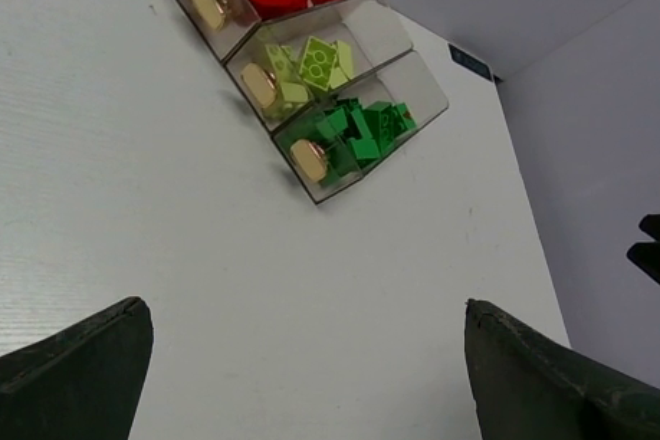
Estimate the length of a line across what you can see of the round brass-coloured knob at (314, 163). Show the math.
Actual size ≈ 3.9 cm
Opposite edges: (297, 141), (325, 176)
Size in pixels = √((325 - 297)² + (176 - 141)²) = 45 px
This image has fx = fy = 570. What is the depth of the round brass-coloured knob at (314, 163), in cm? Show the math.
Depth = focal length × actual size / size in pixels = 570 × 3.9 / 45 = 49.4 cm
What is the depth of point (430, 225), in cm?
65.3
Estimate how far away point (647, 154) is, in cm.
77.7
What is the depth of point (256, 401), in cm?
42.5
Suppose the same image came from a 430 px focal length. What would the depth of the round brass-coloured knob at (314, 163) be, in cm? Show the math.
Depth = focal length × actual size / size in pixels = 430 × 3.9 / 45 = 37.3 cm
